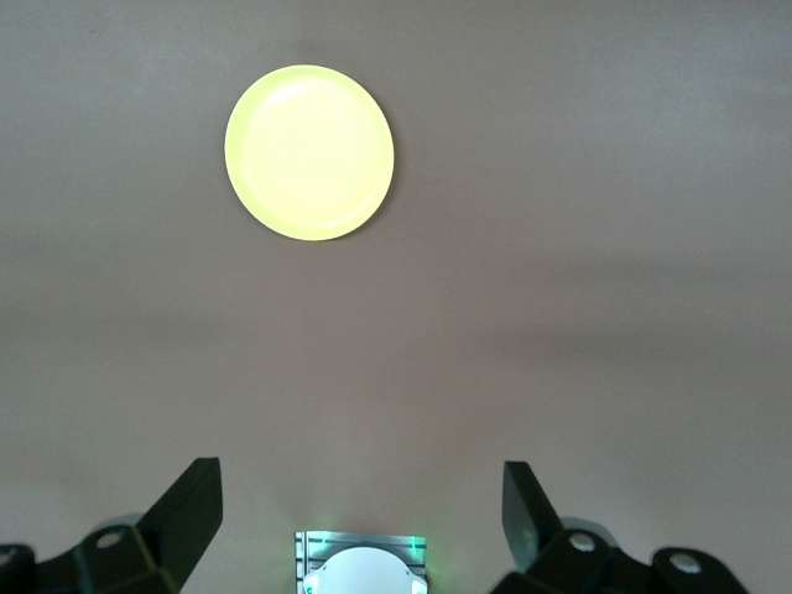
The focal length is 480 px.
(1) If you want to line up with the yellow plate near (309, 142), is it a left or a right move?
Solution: left
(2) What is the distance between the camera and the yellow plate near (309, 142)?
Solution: 53.3 centimeters
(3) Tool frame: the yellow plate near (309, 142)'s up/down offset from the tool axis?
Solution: up: 19.0 centimeters
